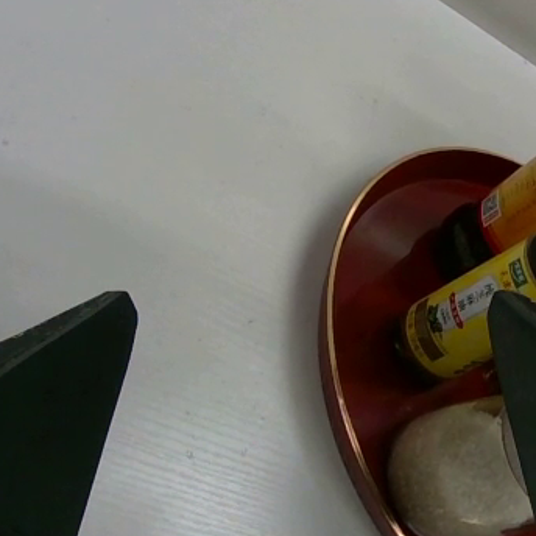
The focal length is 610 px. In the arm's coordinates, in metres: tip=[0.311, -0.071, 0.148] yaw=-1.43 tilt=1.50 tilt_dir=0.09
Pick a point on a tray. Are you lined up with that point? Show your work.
Tray: at (382, 271)
Where the gripper would land if it went straight down: (147, 444)
Gap right in the image ~ 0.115 m
Gap up in the image ~ 0.111 m
Image right, in the arm's axes = (cos(yaw), sin(yaw)) = (cos(-1.43), sin(-1.43)) = (0.140, -0.990)
Image up, in the arm's axes = (-sin(yaw), cos(yaw)) = (0.990, 0.140)
Move = gap right * image right + gap up * image up = 0.115 * (0.140, -0.990) + 0.111 * (0.990, 0.140) = (0.126, -0.098) m
Target = tip + move = (0.311, -0.071) + (0.126, -0.098) = (0.437, -0.169) m
Distance to move = sqrt(0.126**2 + (-0.098)**2) = 0.160 m
Lined up (within 0.02 m)? 0.160 >= 0.02, so no
